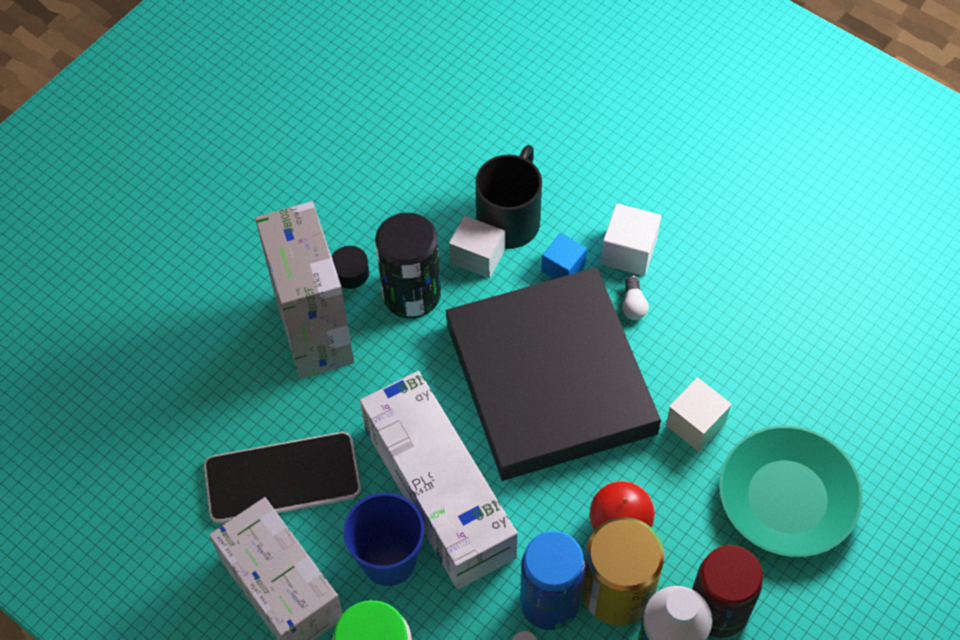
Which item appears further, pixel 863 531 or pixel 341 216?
pixel 341 216

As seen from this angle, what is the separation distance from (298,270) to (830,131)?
687 millimetres

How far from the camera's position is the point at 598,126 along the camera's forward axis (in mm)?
1811

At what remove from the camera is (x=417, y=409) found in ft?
5.085

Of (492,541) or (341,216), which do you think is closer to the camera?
(492,541)

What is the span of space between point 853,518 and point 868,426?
121 millimetres

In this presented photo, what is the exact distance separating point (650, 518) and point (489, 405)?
0.682 ft

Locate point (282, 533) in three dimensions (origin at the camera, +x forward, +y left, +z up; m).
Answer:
(1.484, 0.194, -0.210)

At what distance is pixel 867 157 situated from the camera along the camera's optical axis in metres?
1.784

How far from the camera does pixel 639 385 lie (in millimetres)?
1598

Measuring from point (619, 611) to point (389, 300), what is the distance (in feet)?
1.415

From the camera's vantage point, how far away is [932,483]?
1.579m

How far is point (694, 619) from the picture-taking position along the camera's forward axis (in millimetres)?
1391

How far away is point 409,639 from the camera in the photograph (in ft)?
4.547

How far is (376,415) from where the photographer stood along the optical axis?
1547 millimetres

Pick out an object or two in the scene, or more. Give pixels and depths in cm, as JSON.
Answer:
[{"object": "bulb", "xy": [634, 300], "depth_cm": 165.9}, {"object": "cup", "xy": [385, 537], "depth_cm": 155.2}]

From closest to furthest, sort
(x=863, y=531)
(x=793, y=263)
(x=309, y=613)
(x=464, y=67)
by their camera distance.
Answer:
1. (x=309, y=613)
2. (x=863, y=531)
3. (x=793, y=263)
4. (x=464, y=67)

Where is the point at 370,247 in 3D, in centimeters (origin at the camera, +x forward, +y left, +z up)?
(173.0, 12.5, 8.3)
